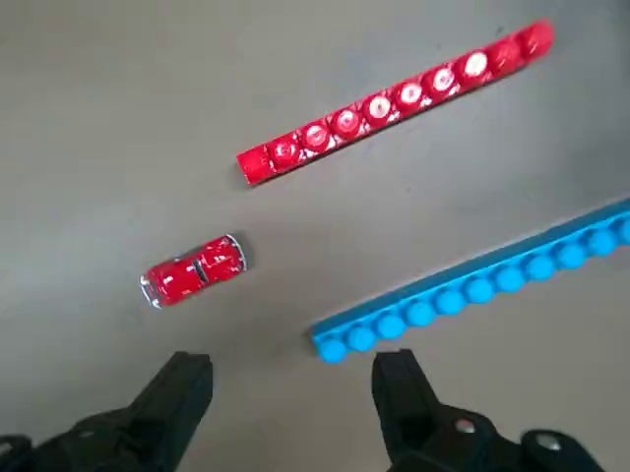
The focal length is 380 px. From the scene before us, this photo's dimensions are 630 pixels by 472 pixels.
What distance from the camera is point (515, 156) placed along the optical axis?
0.403m

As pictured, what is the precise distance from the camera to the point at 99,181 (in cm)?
40.6

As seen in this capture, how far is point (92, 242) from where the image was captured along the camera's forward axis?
0.417 meters

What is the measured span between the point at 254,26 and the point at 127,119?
0.163 meters

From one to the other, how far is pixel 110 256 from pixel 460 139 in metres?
0.400

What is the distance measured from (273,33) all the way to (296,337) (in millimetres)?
325

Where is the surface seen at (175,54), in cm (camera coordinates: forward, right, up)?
(38.5, -14.5, 19.0)

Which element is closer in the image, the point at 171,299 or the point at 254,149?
the point at 254,149

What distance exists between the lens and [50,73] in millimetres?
388

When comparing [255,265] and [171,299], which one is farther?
[255,265]

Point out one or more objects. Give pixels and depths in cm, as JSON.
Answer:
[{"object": "slightly longer blue bar", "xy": [472, 290], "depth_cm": 37.1}, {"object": "red bar", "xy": [393, 103], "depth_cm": 35.1}, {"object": "tiny red toy car", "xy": [194, 269], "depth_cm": 38.8}]

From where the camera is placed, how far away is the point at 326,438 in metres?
0.455

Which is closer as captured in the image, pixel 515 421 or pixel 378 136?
pixel 378 136

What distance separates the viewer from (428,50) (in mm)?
385

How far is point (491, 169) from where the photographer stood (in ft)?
1.329

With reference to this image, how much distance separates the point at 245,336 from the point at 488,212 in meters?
0.304

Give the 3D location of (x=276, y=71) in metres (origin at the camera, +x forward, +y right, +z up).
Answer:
(0.388, -0.043, 0.173)

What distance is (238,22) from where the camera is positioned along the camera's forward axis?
38.0 centimetres
